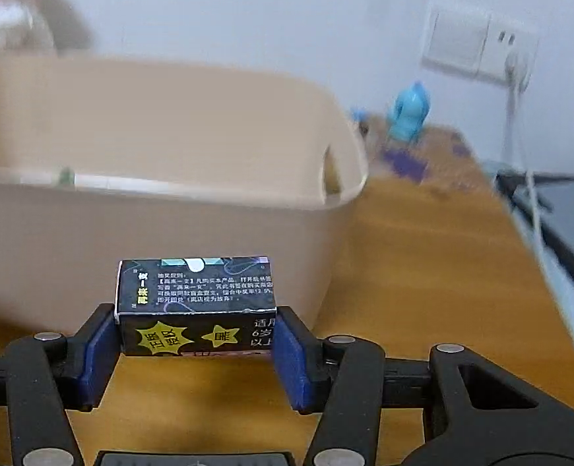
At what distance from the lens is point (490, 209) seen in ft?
1.620

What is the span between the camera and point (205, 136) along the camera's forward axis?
0.392 metres

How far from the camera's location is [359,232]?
0.419 meters

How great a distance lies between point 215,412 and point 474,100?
58.7 centimetres

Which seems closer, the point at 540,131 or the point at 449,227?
the point at 449,227

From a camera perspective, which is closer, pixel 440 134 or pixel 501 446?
pixel 501 446

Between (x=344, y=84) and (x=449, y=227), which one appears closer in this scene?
(x=449, y=227)

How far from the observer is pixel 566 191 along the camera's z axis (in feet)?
2.097

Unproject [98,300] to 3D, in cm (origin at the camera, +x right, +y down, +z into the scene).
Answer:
(-9.6, 3.6, 23.8)

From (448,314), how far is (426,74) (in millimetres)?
411

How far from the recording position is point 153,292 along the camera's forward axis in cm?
13.2

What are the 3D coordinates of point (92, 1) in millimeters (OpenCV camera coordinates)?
(-261, -322, 587)

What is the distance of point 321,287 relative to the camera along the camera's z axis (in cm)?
25.2

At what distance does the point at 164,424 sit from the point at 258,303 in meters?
0.144

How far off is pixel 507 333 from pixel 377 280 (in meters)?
0.111

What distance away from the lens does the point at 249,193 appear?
41.5cm

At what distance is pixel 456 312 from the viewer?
0.352 metres

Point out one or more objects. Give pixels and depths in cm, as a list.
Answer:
- bin (134, 242): 21.3 cm
- dark printed card box (197, 305): 13.0 cm
- blue figurine (410, 114): 59.2 cm
